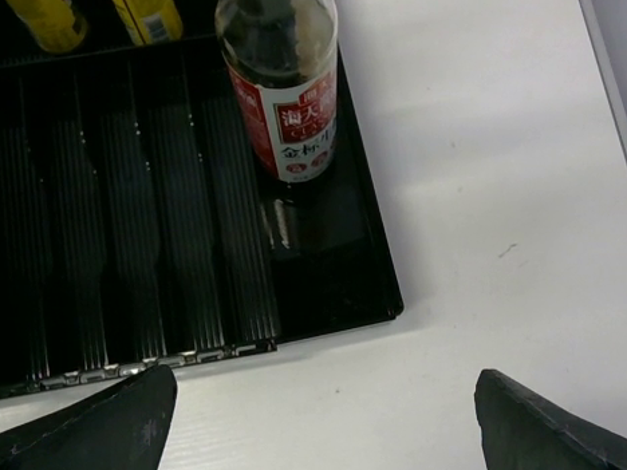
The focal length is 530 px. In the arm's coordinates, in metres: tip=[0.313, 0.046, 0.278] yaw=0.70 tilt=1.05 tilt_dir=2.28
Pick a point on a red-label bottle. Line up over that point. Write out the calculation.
Red-label bottle: at (284, 89)
Where the gripper would land: (338, 399)
Error right in the image ≈ -0.028 m
Error up in the image ≈ 0.164 m
Image right, in the arm's axes = (cos(yaw), sin(yaw)) = (cos(0.70), sin(0.70)) = (0.765, 0.644)
Image up, in the arm's axes = (-sin(yaw), cos(yaw)) = (-0.644, 0.765)
Move = error right × image right + error up × image up = -0.028 × (0.765, 0.644) + 0.164 × (-0.644, 0.765) = (-0.127, 0.107) m
New position = tip + move = (0.313, 0.046) + (-0.127, 0.107) = (0.186, 0.153) m
Distance to move = √((-0.127)² + 0.107²) = 0.166 m
Lined up before moving (within 0.02 m)? 0.166 ≥ 0.02, so no
